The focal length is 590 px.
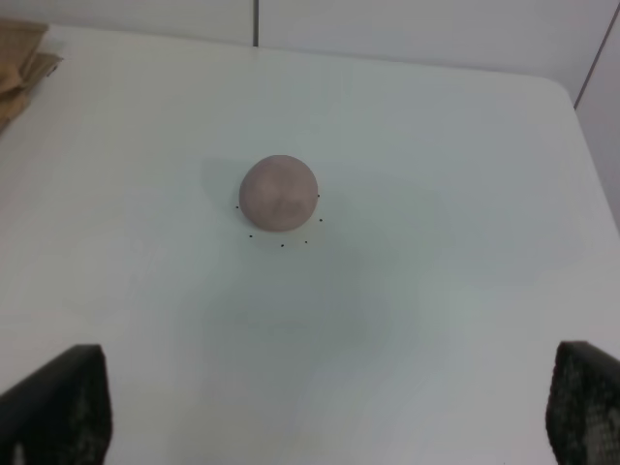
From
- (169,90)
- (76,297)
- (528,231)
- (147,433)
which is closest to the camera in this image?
(147,433)

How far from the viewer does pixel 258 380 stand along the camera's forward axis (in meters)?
0.408

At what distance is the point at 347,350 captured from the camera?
16.85 inches

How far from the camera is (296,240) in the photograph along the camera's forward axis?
1.622 feet

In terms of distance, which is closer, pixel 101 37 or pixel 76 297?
pixel 76 297

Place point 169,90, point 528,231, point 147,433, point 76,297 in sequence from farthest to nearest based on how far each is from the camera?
point 169,90, point 528,231, point 76,297, point 147,433

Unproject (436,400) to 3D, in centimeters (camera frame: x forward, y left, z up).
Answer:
(40.7, -8.5, -11.5)

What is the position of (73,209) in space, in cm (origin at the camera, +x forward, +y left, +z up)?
(50.3, 20.2, 2.0)

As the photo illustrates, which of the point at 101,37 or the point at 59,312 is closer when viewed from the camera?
the point at 59,312

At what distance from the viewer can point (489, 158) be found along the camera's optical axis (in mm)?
578

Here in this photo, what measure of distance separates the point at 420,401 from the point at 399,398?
15mm

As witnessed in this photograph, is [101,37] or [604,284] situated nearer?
[604,284]

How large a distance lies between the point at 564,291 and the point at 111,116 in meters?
0.445

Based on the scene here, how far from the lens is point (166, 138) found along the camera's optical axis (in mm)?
571

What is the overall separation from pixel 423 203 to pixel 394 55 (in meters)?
0.246

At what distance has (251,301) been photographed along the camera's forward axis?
451 mm

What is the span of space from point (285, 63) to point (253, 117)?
0.347ft

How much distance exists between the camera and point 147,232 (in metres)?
0.491

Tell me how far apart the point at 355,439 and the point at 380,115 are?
346mm

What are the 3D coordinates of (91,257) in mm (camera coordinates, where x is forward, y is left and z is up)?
(471, 175, -19)

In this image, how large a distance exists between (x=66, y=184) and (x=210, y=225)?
0.447ft

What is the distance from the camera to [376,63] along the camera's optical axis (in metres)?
0.682

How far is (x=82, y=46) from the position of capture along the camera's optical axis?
66.4 centimetres
